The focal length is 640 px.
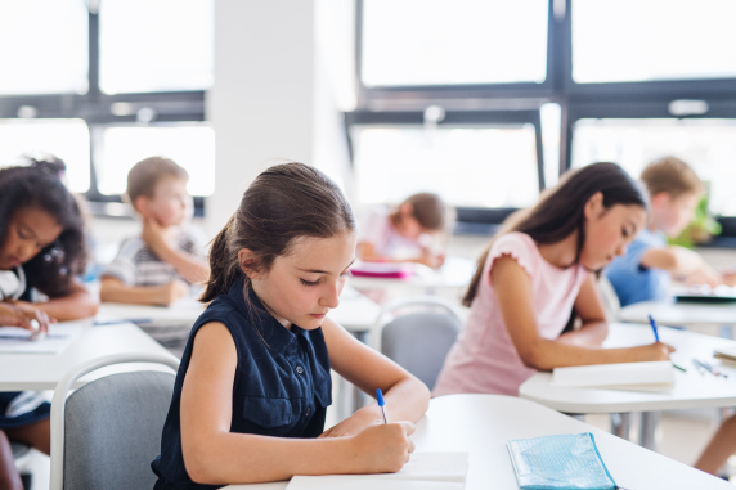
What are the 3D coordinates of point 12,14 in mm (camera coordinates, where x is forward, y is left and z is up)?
(5172, 2863, 1854)

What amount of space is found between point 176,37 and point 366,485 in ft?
14.4

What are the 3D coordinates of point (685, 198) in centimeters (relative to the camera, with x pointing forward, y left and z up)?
(292, -144, 21)

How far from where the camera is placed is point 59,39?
5029 mm

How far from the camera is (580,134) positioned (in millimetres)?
3858

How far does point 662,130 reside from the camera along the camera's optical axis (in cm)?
363

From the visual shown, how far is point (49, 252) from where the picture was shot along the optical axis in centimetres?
193

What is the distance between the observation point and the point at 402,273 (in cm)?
306

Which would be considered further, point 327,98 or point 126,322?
point 327,98

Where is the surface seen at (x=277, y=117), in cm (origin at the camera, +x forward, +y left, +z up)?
(398, 56, 79)

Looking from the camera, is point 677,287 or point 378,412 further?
point 677,287

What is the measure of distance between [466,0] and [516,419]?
3.37 metres

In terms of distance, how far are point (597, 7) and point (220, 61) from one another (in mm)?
2288

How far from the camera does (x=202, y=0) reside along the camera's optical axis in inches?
177

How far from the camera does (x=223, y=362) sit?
996 mm

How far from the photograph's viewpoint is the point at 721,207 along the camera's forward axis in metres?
3.51

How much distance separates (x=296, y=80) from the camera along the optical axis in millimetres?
3926

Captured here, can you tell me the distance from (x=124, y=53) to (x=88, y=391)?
4281mm

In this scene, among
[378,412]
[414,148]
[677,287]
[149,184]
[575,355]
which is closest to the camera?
[378,412]

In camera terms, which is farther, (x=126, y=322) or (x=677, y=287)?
(x=677, y=287)

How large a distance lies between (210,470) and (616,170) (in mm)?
1355

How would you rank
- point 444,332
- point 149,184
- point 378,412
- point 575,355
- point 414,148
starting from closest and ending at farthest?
point 378,412, point 575,355, point 444,332, point 149,184, point 414,148

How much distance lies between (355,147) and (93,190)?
2229mm
